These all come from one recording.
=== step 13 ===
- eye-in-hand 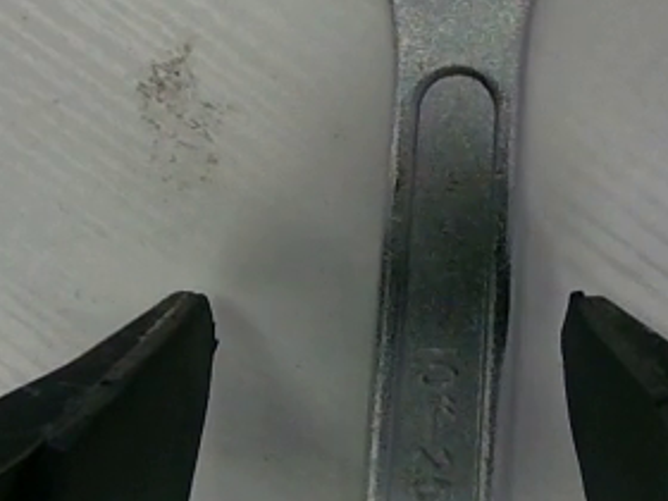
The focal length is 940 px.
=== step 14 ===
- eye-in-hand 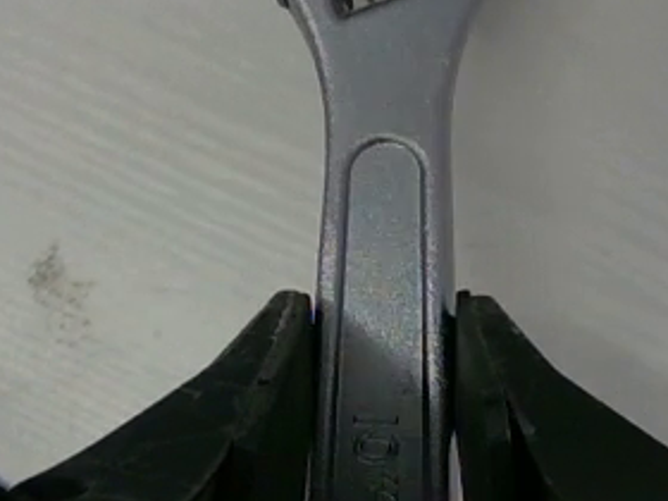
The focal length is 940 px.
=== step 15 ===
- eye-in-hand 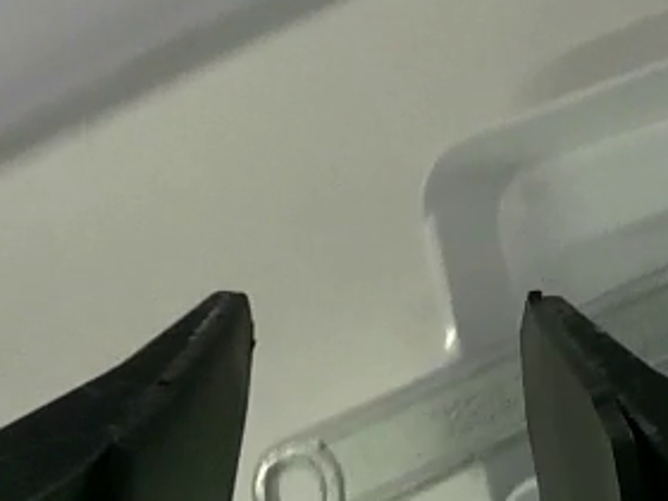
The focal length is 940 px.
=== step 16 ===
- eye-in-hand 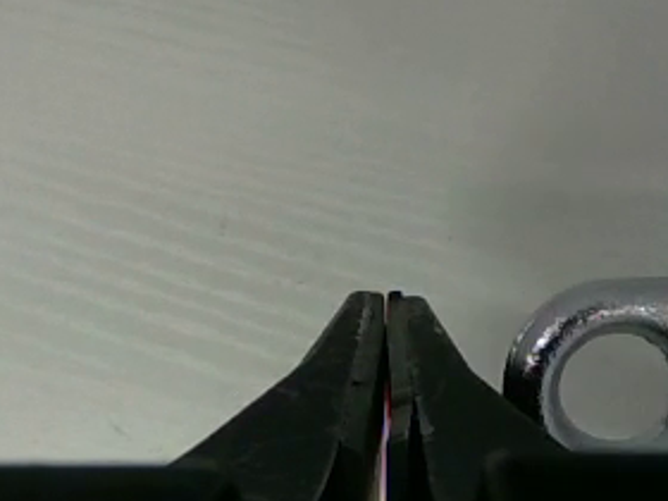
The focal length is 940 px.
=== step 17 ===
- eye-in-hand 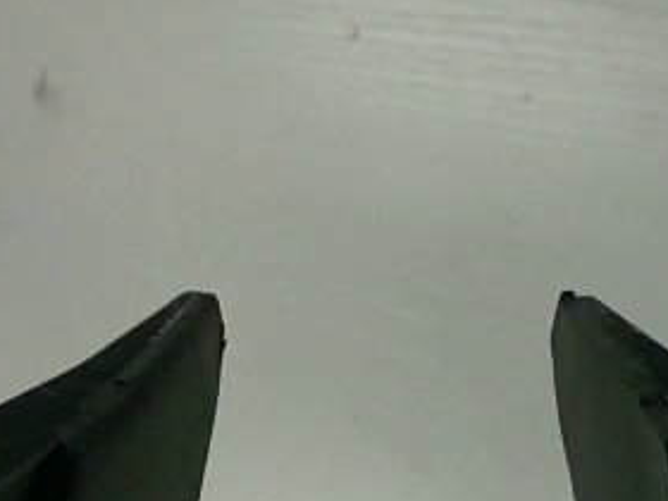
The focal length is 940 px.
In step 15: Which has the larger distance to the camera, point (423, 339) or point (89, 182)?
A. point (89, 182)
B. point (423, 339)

A

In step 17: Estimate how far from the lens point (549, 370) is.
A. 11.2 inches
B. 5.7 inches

A

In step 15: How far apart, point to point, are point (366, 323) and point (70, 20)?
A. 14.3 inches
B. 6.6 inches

B

